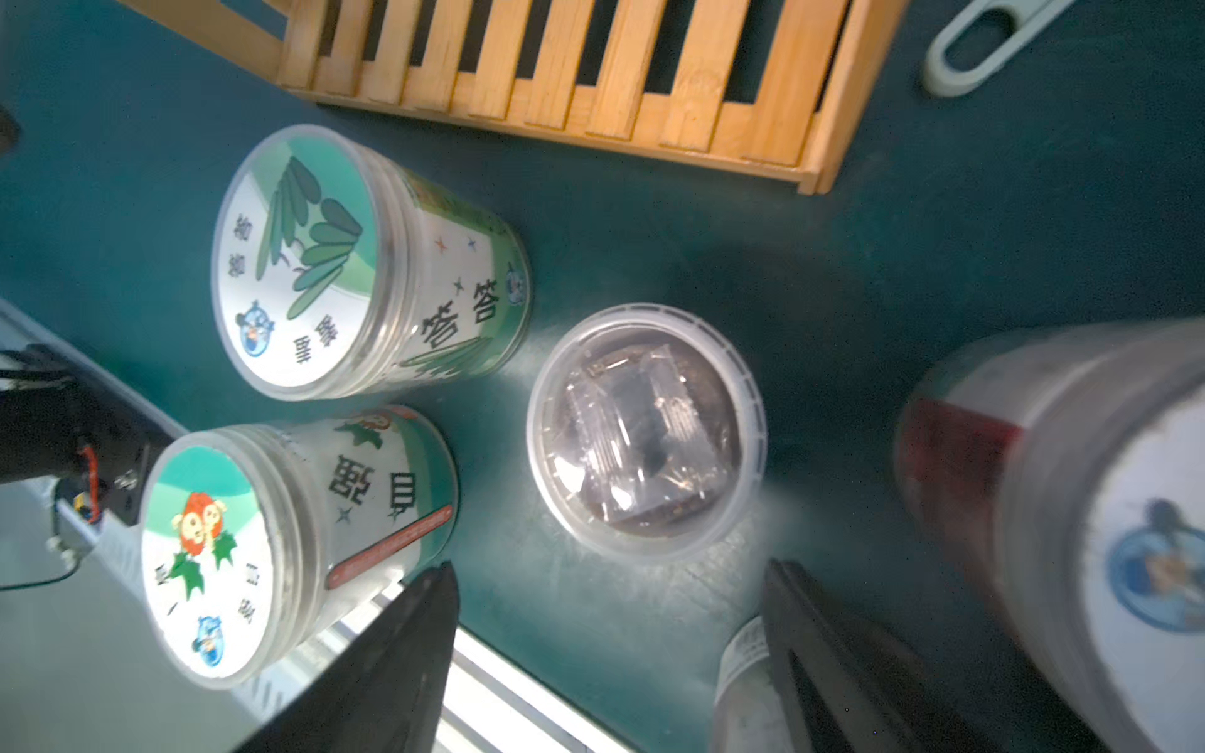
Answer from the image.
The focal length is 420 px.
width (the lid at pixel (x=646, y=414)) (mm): 69
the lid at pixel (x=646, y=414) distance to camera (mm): 123
